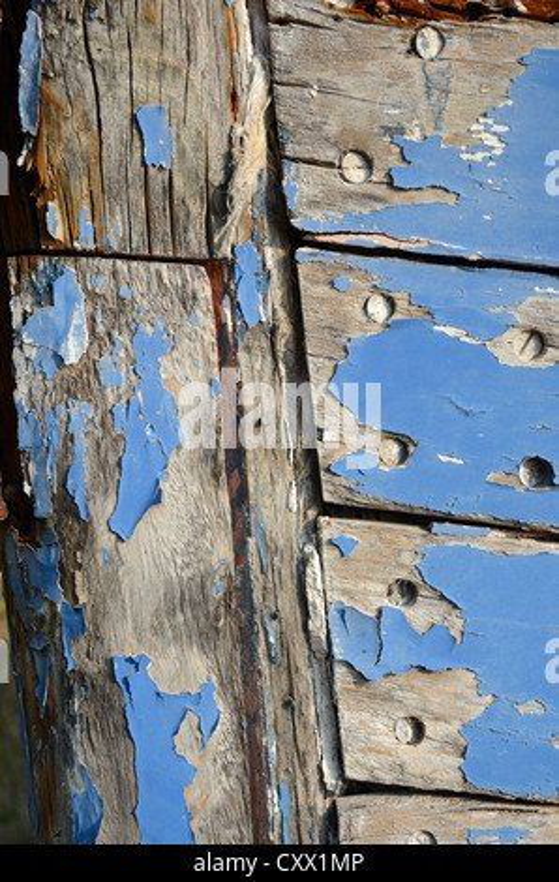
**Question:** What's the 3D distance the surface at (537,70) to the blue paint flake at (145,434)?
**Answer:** About 343 millimeters

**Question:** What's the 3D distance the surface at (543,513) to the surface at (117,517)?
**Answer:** About 279 millimeters

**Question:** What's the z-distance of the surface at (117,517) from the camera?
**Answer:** About 865 millimeters

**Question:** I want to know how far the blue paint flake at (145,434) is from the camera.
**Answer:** About 866 millimeters

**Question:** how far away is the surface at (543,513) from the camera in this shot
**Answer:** About 881 millimeters

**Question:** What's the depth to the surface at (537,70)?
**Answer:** About 852 millimeters

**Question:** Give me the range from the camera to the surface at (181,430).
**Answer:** About 872 millimeters

